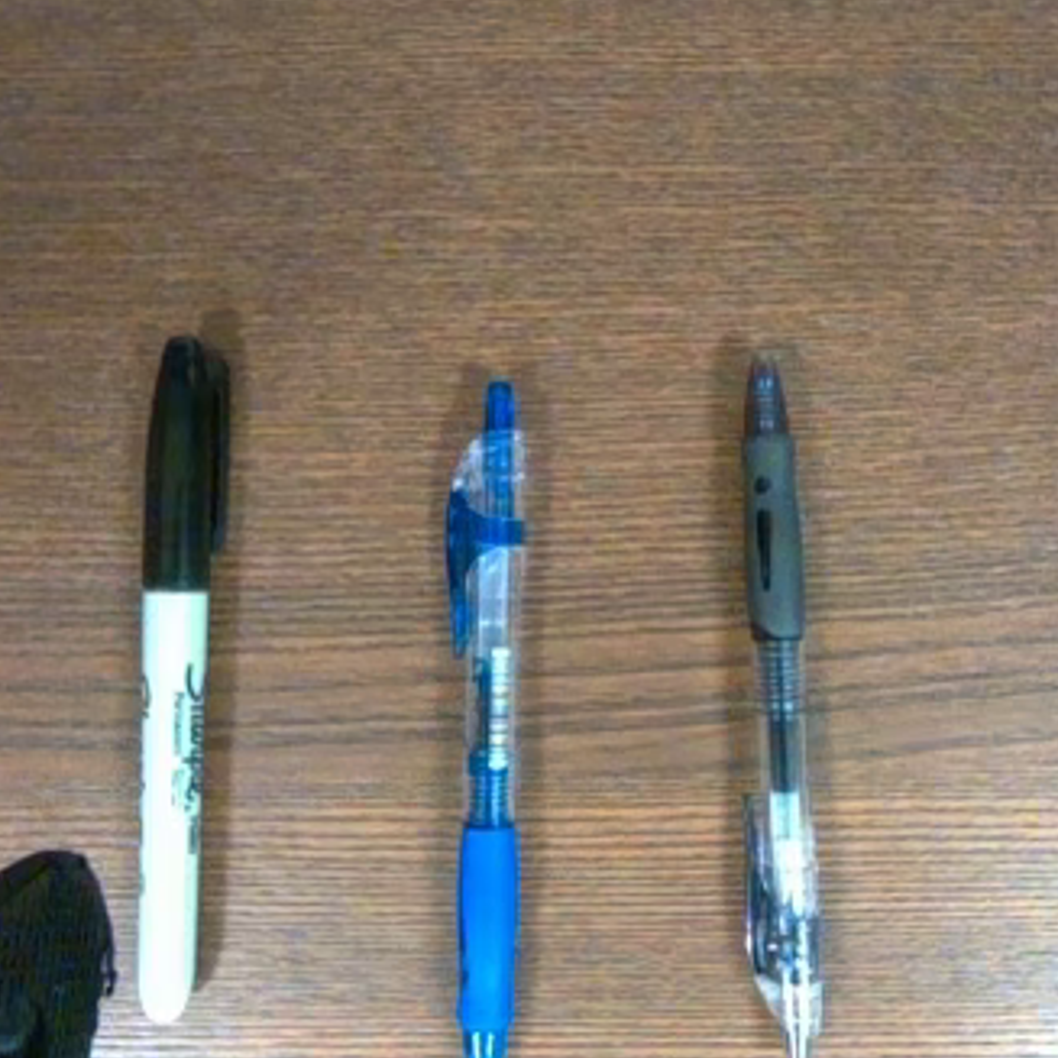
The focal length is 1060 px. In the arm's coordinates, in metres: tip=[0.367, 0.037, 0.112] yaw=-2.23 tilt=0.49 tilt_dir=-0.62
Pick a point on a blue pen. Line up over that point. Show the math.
Blue pen: at (486, 726)
Going straight down, the gripper lands at: (633, 720)
Offset right in the image ≈ -0.029 m
Offset up in the image ≈ -0.001 m
Image right, in the arm's axes = (cos(yaw), sin(yaw)) = (cos(-2.23), sin(-2.23)) = (-0.612, -0.790)
Image up, in the arm's axes = (-sin(yaw), cos(yaw)) = (0.790, -0.612)
Move = offset right × image right + offset up × image up = -0.029 × (-0.612, -0.790) + (-0.001) × (0.790, -0.612) = (0.017, 0.024) m
Target = tip + move = (0.367, 0.037) + (0.017, 0.024) = (0.384, 0.061) m
Distance to move = √(0.017² + 0.024²) = 0.029 m
Lined up before moving (within 0.02 m)? 0.029 ≥ 0.02, so no
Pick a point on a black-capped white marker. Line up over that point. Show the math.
Black-capped white marker: at (173, 668)
Going straight down, the gripper lands at: (633, 720)
Offset right in the image ≈ -0.090 m
Offset up in the image ≈ 0.010 m
Image right, in the arm's axes = (cos(yaw), sin(yaw)) = (cos(-2.23), sin(-2.23)) = (-0.612, -0.790)
Image up, in the arm's axes = (-sin(yaw), cos(yaw)) = (0.790, -0.612)
Move = offset right × image right + offset up × image up = -0.090 × (-0.612, -0.790) + 0.010 × (0.790, -0.612) = (0.063, 0.065) m
Target = tip + move = (0.367, 0.037) + (0.063, 0.065) = (0.430, 0.102) m
Distance to move = √(0.063² + 0.065²) = 0.091 m
Lined up before moving (within 0.02 m)? 0.091 ≥ 0.02, so no
